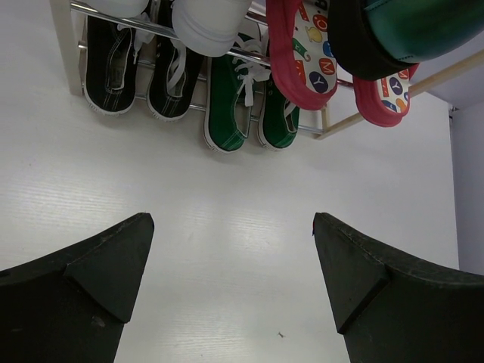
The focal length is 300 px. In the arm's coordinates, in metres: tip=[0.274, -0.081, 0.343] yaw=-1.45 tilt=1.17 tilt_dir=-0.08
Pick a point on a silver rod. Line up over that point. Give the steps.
Silver rod: at (153, 28)
Going straight down, the gripper lands at: (145, 244)
Gap right in the image ≈ -0.032 m, ignoring height (the point only appears right of the landing spot because of the viewpoint)
Gap up in the image ≈ 0.213 m
Image right, in the arm's axes = (cos(yaw), sin(yaw)) = (cos(-1.45), sin(-1.45)) = (0.121, -0.993)
Image up, in the arm's axes = (-sin(yaw), cos(yaw)) = (0.993, 0.121)
Move = gap right × image right + gap up × image up = -0.032 × (0.121, -0.993) + 0.213 × (0.993, 0.121) = (0.208, 0.058) m
New position = tip + move = (0.274, -0.081) + (0.208, 0.058) = (0.482, -0.023) m
Distance to move = √(0.208² + 0.058²) = 0.216 m
Lined up before moving (within 0.02 m)? 0.216 ≥ 0.02, so no
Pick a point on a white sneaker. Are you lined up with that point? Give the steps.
White sneaker: at (206, 24)
Going straight down, the gripper lands at: (145, 244)
Gap right in the image ≈ 0.012 m
Gap up in the image ≈ 0.201 m
Image right, in the arm's axes = (cos(yaw), sin(yaw)) = (cos(-1.45), sin(-1.45)) = (0.121, -0.993)
Image up, in the arm's axes = (-sin(yaw), cos(yaw)) = (0.993, 0.121)
Move = gap right × image right + gap up × image up = 0.012 × (0.121, -0.993) + 0.201 × (0.993, 0.121) = (0.201, 0.012) m
New position = tip + move = (0.274, -0.081) + (0.201, 0.012) = (0.475, -0.069) m
Distance to move = √(0.201² + 0.012²) = 0.201 m
Lined up (within 0.02 m)? 0.201 ≥ 0.02, so no
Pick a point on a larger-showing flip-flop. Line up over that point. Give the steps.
Larger-showing flip-flop: at (303, 62)
Going straight down, the gripper lands at: (145, 244)
Gap right in the image ≈ 0.130 m
Gap up in the image ≈ 0.196 m
Image right, in the arm's axes = (cos(yaw), sin(yaw)) = (cos(-1.45), sin(-1.45)) = (0.121, -0.993)
Image up, in the arm's axes = (-sin(yaw), cos(yaw)) = (0.993, 0.121)
Move = gap right × image right + gap up × image up = 0.130 × (0.121, -0.993) + 0.196 × (0.993, 0.121) = (0.210, -0.105) m
New position = tip + move = (0.274, -0.081) + (0.210, -0.105) = (0.484, -0.186) m
Distance to move = √(0.210² + (-0.105)²) = 0.235 m
Lined up before moving (within 0.02 m)? 0.235 ≥ 0.02, so no
